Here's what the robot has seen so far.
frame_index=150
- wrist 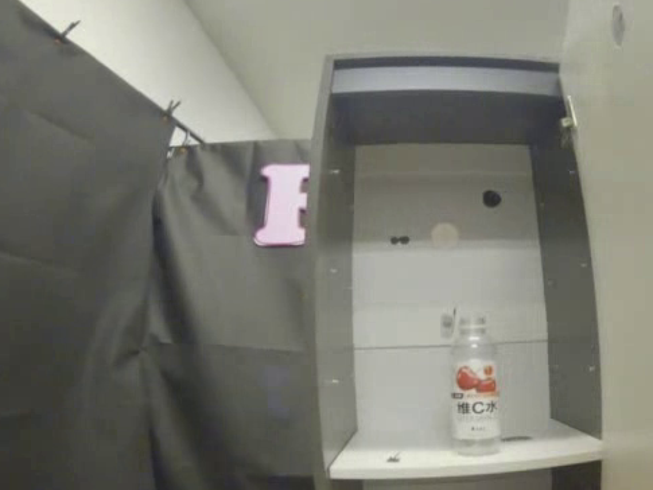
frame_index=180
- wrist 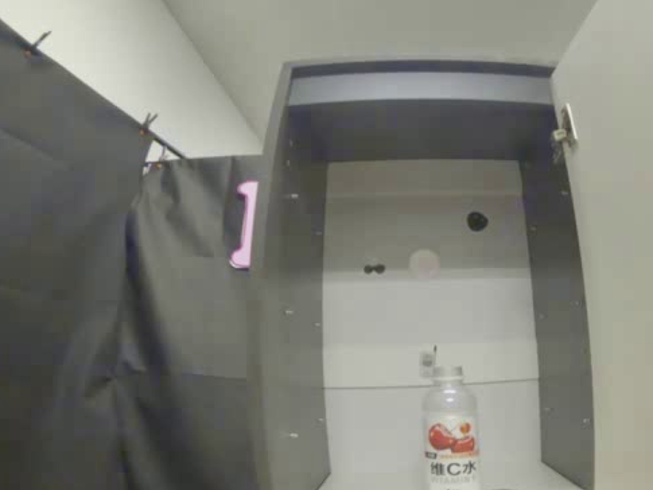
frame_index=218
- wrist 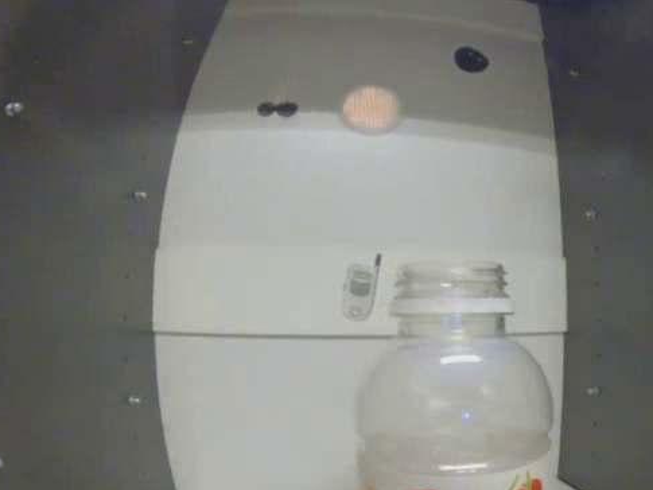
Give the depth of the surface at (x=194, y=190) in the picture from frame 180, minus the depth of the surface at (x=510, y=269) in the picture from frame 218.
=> 1.149m
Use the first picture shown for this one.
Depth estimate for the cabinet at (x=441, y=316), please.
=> ~0.803m
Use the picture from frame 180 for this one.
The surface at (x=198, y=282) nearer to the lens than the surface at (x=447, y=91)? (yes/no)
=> no
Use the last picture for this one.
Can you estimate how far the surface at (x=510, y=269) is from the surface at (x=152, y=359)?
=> ~0.339m
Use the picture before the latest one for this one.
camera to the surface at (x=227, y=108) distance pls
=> ~3.054m
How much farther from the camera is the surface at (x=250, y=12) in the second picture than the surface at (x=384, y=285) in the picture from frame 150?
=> 1.405m
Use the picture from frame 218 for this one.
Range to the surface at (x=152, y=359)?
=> ~0.348m
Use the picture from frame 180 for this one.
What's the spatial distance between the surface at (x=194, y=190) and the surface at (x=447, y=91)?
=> ~1.152m
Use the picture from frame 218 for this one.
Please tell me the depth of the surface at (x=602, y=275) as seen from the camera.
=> ~0.299m
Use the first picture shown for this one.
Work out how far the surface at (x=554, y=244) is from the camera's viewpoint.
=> ~0.706m
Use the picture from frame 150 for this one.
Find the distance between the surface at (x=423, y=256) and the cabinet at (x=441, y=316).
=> ~0.143m
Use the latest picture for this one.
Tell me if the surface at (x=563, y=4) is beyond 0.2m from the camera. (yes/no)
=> yes
